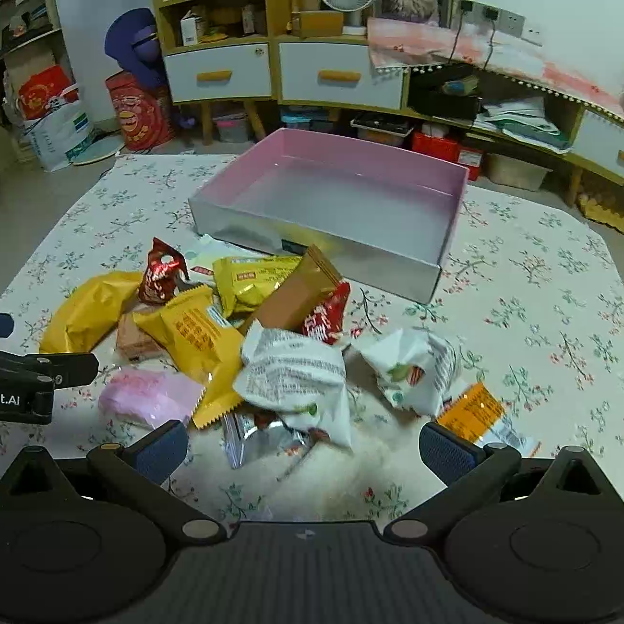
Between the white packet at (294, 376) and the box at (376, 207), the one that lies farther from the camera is the box.
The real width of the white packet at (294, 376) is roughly 6.5 cm.
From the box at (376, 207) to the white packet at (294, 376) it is 26.3 cm.
